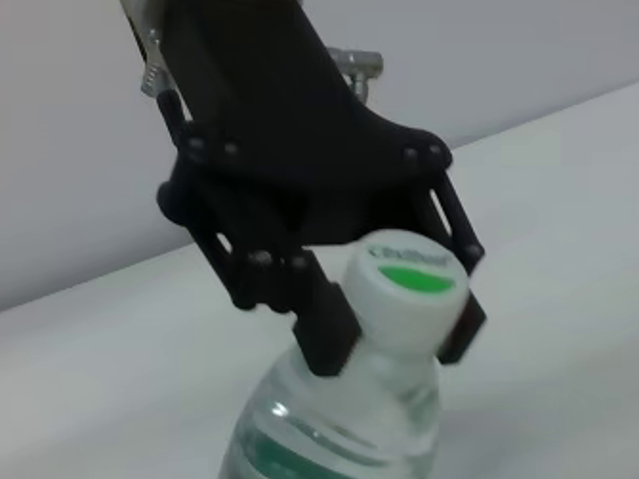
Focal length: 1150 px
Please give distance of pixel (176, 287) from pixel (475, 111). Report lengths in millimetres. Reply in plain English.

distance from pixel (176, 287) to pixel (475, 111) is roughly 278 mm

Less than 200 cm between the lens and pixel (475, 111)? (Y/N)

Y

